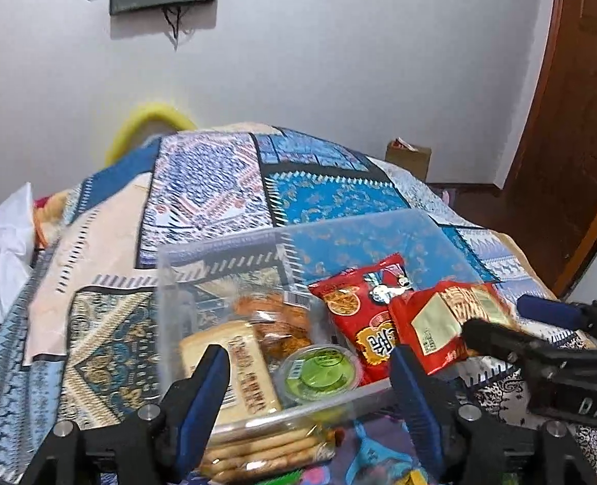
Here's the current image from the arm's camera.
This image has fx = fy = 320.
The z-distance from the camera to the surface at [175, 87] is 42.7 inches.
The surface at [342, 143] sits 57.9 inches from the camera.
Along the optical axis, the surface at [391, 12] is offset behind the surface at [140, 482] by 41.3 inches.
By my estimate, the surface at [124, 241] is 13.5 inches from the camera.
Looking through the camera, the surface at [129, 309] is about 11.5 inches away.
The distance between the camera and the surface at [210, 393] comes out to 3.5 inches.
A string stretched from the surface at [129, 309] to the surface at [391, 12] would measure 58.3 inches.
